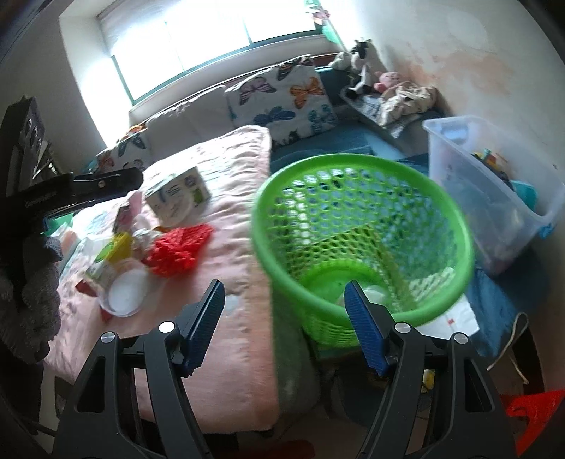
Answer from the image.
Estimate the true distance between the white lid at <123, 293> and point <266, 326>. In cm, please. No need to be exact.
22
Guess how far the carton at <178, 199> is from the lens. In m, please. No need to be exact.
0.32
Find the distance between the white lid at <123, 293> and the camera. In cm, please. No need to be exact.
24
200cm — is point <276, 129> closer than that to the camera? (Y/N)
Y
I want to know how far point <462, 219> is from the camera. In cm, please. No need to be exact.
20
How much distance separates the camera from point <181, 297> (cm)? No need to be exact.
23
